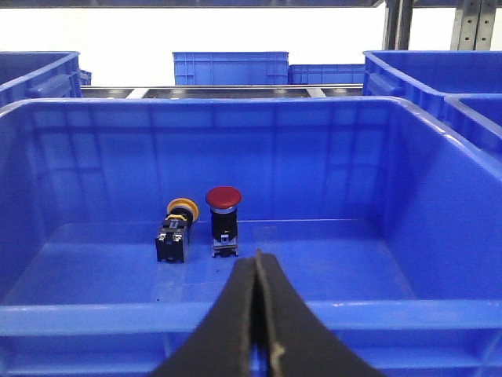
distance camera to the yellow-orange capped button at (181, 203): 45.1 centimetres
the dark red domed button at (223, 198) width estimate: 3.7 centimetres
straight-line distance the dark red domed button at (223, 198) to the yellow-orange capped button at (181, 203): 8.2 centimetres
